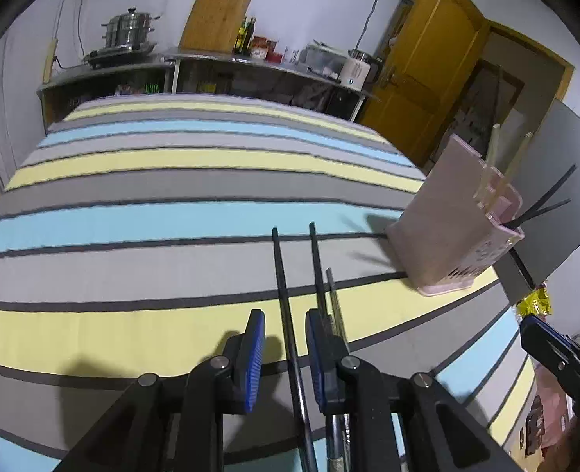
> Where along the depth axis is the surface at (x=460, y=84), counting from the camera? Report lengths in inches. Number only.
50.6
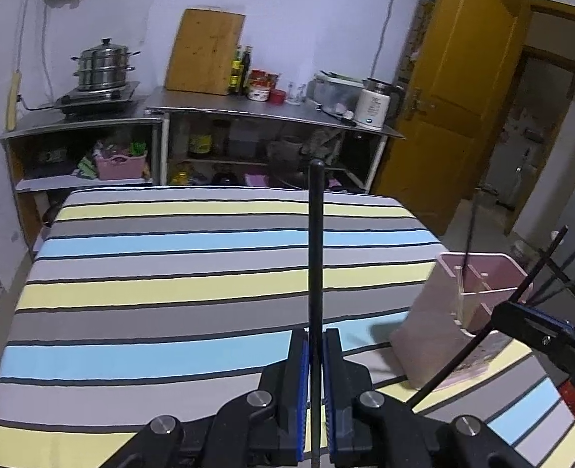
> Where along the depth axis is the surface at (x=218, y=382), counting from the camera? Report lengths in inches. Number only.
11.3
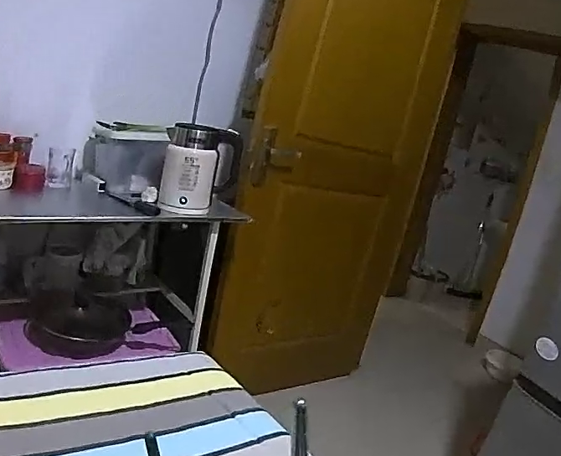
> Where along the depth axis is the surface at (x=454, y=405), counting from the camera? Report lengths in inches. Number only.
85.6
